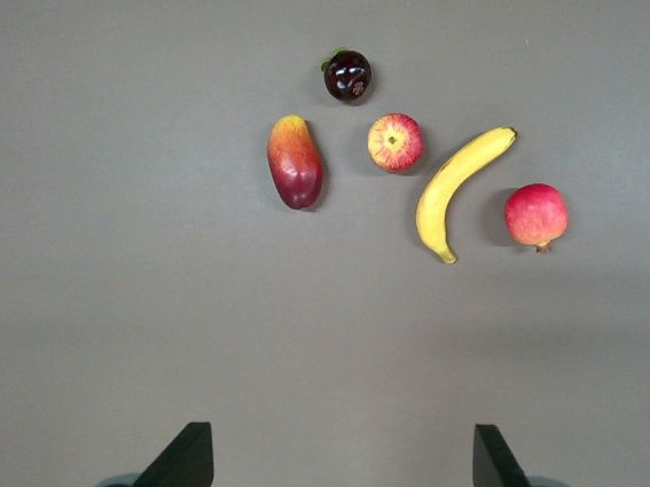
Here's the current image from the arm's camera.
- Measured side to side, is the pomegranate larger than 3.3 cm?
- yes
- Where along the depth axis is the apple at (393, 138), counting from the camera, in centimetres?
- 54.6 cm
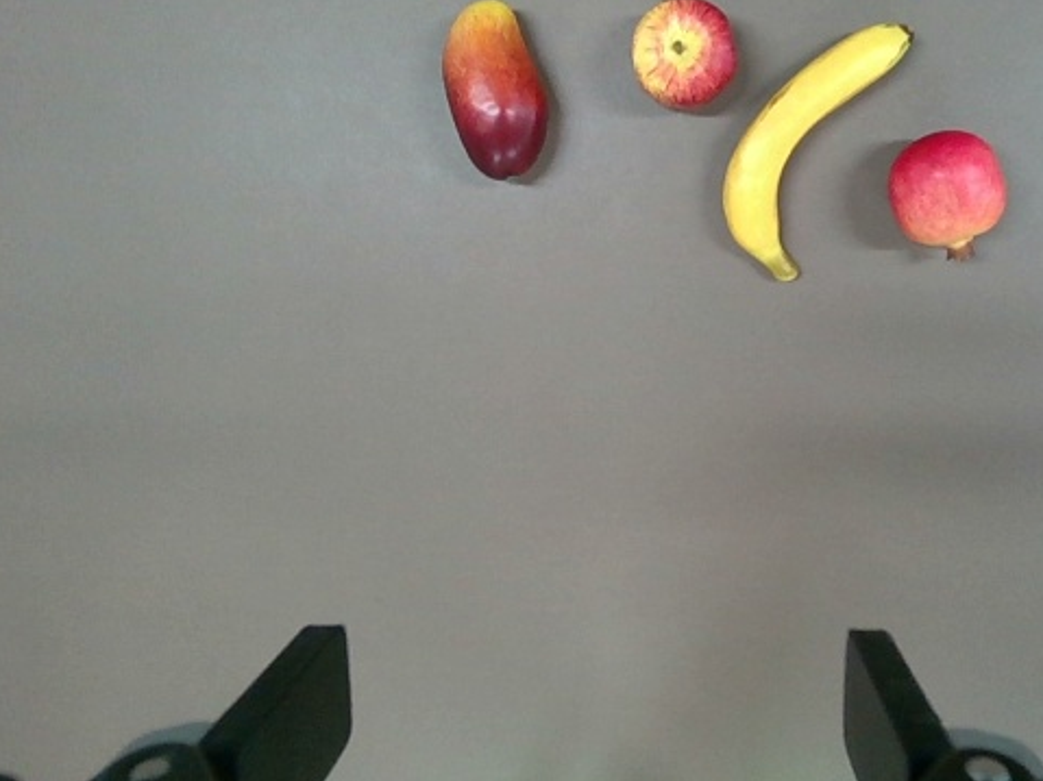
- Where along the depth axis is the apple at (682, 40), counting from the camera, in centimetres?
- 55.0 cm
